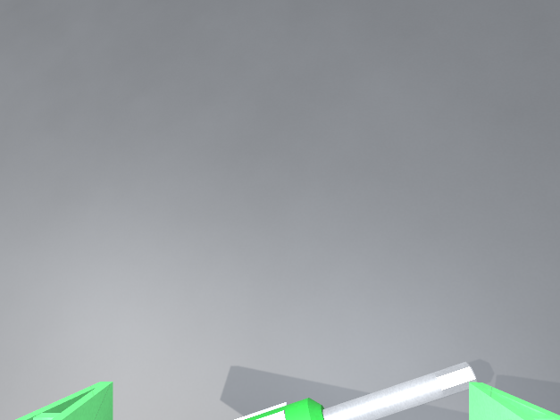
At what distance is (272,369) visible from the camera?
0.150 meters

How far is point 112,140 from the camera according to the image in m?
0.209

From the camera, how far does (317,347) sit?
0.150 metres

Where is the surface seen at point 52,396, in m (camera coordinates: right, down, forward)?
(-0.082, 0.067, 0.165)

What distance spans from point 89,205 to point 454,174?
14.9cm

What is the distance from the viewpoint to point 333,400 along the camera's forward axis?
142 millimetres

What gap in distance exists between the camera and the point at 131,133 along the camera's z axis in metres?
0.208

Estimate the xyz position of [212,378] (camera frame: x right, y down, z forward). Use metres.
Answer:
(-0.023, 0.057, 0.154)

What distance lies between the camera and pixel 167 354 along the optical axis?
0.161 metres

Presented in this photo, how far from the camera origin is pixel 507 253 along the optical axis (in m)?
0.147

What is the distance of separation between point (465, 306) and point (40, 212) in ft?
0.580

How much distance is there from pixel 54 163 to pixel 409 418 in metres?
0.182

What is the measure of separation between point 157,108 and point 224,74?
0.114 feet

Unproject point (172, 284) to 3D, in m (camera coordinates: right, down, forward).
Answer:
(-0.040, 0.028, 0.172)

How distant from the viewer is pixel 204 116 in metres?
0.201

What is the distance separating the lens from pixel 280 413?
0.428 ft
